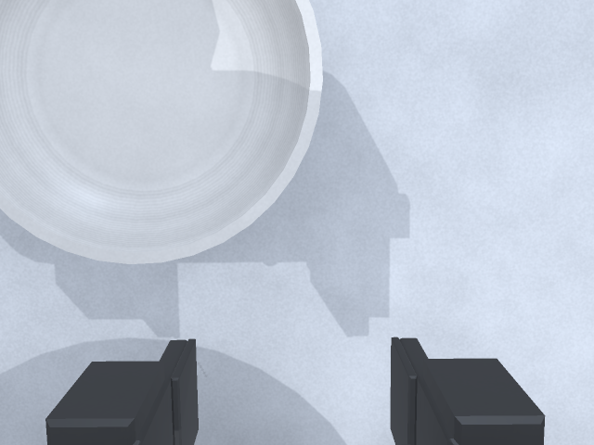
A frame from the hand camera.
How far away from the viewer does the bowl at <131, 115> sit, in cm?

18.6 centimetres.

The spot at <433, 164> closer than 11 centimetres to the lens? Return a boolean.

False

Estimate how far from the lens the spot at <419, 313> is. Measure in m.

0.199 metres.

